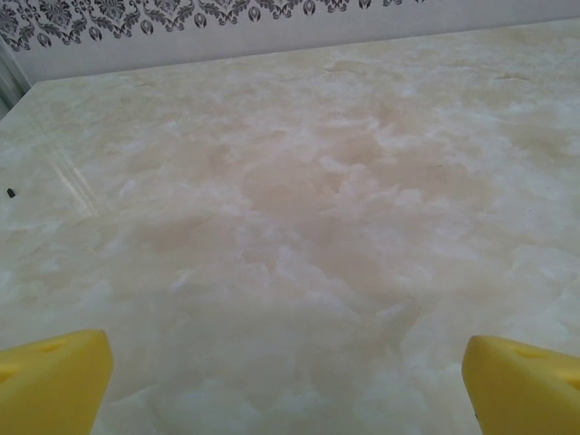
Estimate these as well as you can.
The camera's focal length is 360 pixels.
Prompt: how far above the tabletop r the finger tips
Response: I'd estimate 7.8 cm.

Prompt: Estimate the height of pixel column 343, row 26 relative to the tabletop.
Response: Its height is 1.8 cm.

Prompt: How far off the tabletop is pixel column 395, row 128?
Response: Its height is 0.0 cm.

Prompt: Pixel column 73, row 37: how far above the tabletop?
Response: It's 4.1 cm up.

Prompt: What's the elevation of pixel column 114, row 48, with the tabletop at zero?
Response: Its height is 2.4 cm.

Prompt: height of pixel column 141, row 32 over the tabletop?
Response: It's 3.6 cm up.

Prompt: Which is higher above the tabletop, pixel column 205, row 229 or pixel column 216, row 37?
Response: Pixel column 216, row 37 is higher.

